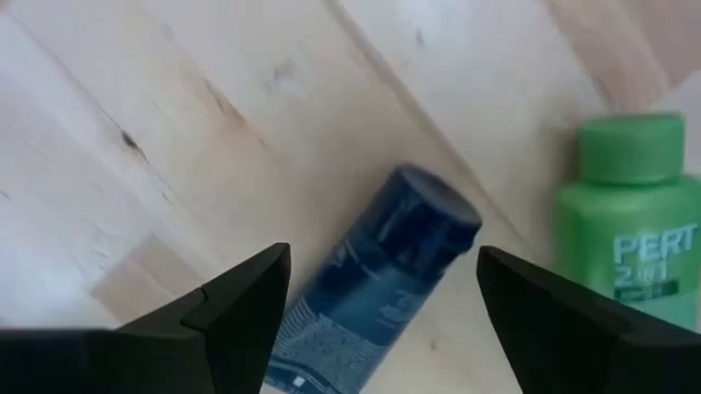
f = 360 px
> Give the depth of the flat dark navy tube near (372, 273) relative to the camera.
4.0 in.
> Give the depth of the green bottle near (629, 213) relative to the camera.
3.6 in.
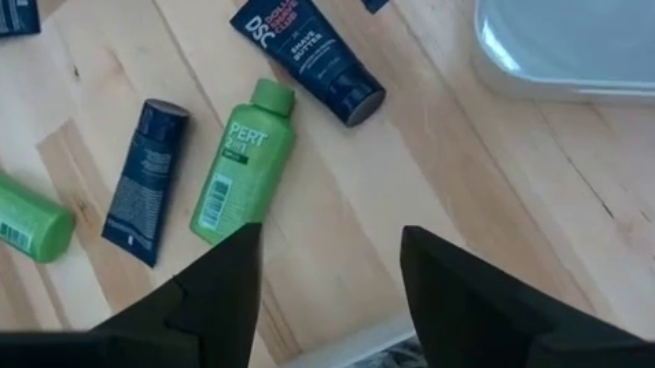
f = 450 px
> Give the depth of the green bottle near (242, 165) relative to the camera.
9.6 in.
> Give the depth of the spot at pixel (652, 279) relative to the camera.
9.0 in.
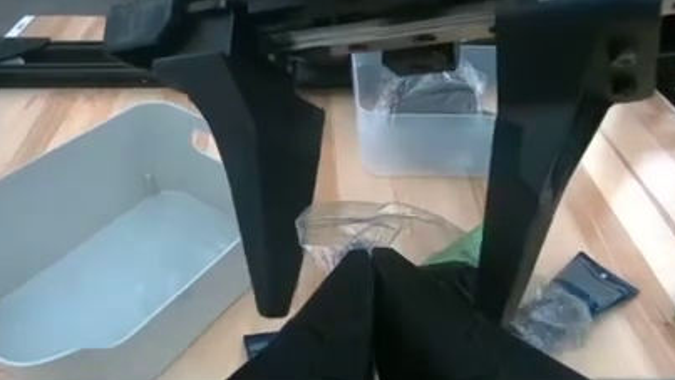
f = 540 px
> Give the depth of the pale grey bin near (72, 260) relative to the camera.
15.1 in.
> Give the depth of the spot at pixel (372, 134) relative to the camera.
17.5 in.
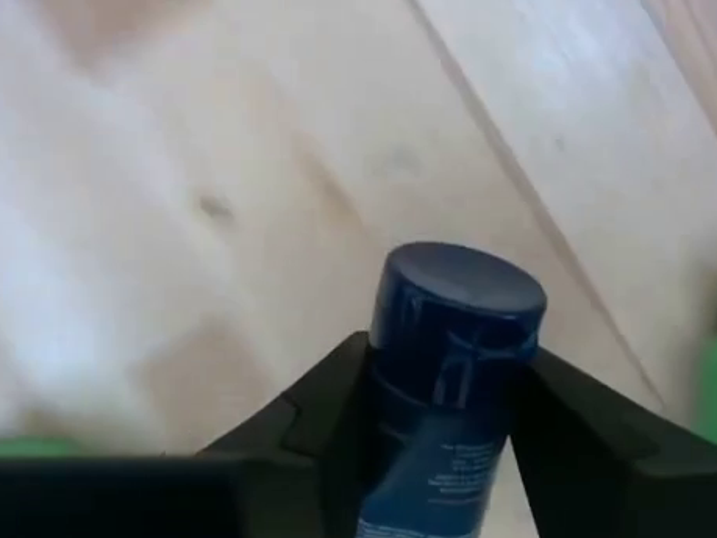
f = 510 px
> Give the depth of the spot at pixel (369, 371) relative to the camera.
3.5 in.
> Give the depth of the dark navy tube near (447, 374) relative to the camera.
3.2 in.
